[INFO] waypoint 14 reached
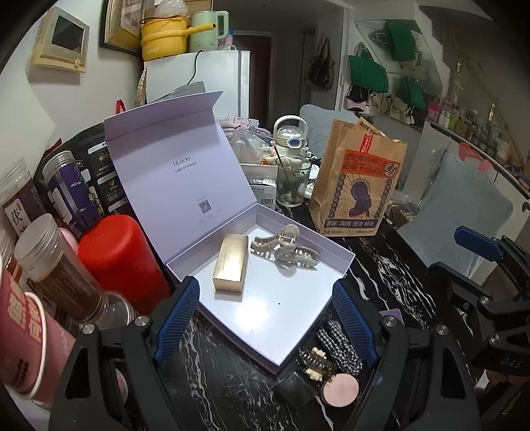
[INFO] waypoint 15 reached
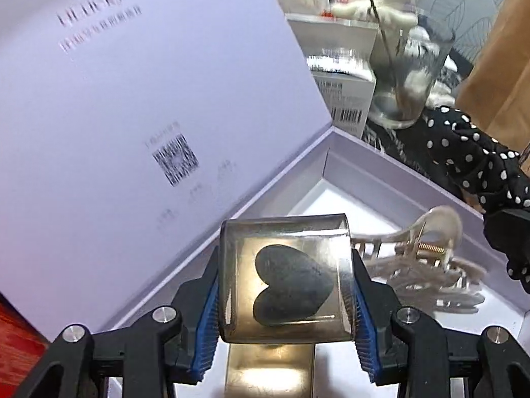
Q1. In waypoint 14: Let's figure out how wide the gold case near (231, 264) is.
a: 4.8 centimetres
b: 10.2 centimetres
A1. a

